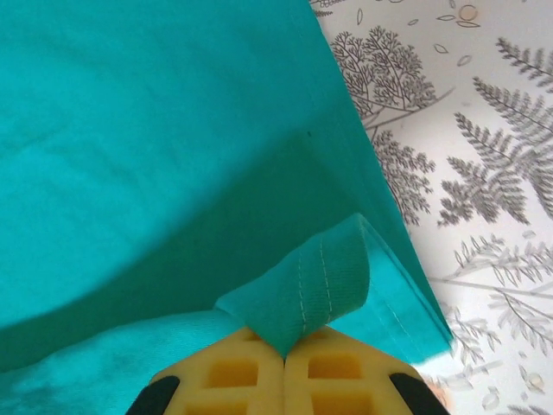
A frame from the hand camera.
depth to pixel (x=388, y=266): 161 mm
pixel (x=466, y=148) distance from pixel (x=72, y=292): 227 mm
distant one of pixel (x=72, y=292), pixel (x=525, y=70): pixel (x=72, y=292)
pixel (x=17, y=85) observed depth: 190 mm
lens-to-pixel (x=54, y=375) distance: 189 mm
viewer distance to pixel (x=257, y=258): 177 mm
